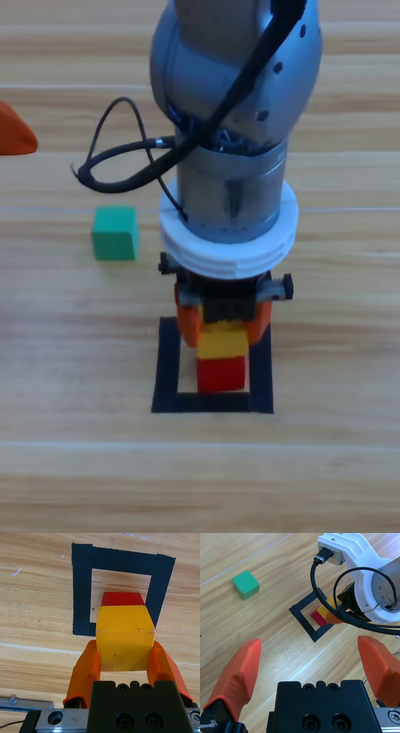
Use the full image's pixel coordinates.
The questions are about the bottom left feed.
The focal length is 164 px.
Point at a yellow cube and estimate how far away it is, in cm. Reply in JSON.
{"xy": [124, 637], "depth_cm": 11.8}
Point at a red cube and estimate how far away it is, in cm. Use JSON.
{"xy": [122, 599], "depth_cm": 16.0}
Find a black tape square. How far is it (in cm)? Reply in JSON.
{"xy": [81, 591], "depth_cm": 18.0}
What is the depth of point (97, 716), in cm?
6.5
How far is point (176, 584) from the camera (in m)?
0.17
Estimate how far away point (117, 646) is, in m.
0.12
